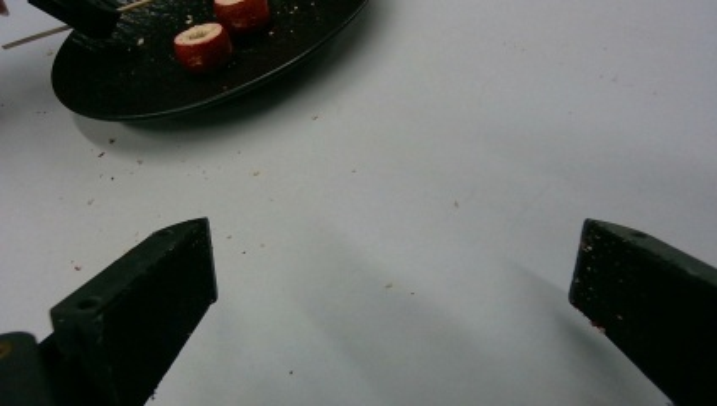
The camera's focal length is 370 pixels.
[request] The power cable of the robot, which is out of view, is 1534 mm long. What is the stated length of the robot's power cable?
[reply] The power cable is stated to be 1534 mm long.
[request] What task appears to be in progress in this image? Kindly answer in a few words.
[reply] Apparently skewering pieces of food
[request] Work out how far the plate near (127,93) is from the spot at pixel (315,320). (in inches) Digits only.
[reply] 6.6
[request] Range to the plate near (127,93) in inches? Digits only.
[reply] 7.8
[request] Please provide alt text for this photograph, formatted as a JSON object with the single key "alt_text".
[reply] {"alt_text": "Two dark gripper jaws over a crumb-strewn white surface, with a dark plate holding red cylindrical pieces behind them."}
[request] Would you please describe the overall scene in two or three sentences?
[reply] Two dark gripper jaws extend into view from the left and right, open and with nothing between them, above a white surface scattered with small crumbs. At the upper left, a dark round plate holds red cylindrical pieces with pale ends. A thin wooden stick is also visible near the plate.
